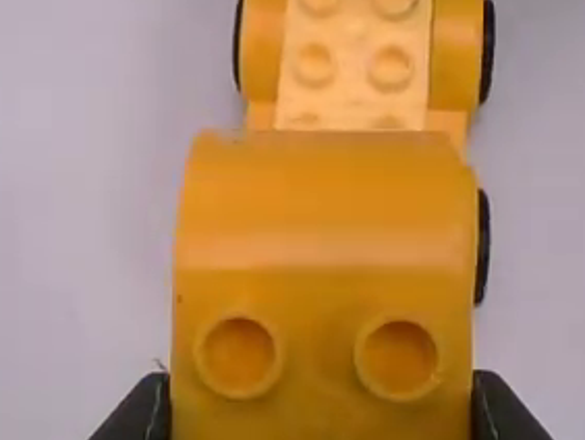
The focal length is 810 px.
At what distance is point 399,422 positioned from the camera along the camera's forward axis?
0.274 feet

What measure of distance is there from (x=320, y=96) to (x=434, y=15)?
33 millimetres

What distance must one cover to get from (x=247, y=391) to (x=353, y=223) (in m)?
0.020

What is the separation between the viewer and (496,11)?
209mm

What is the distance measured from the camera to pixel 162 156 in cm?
21.0

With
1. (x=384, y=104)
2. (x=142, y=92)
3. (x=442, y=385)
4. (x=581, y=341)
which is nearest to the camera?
(x=442, y=385)

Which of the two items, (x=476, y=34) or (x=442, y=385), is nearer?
(x=442, y=385)

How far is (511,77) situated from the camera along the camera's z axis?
0.673ft

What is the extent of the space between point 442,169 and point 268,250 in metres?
0.022

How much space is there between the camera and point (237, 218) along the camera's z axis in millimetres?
88

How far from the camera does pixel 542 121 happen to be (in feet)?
0.663

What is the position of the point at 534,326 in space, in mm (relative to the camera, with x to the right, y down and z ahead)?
(56, 25, 192)

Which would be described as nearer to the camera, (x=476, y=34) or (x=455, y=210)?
(x=455, y=210)

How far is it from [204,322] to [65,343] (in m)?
0.128

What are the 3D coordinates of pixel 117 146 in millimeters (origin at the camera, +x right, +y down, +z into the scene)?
(-46, -20, 212)

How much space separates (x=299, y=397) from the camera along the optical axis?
0.084m

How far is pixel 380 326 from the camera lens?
0.083 m

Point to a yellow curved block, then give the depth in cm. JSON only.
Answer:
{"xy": [324, 339], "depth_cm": 8.5}
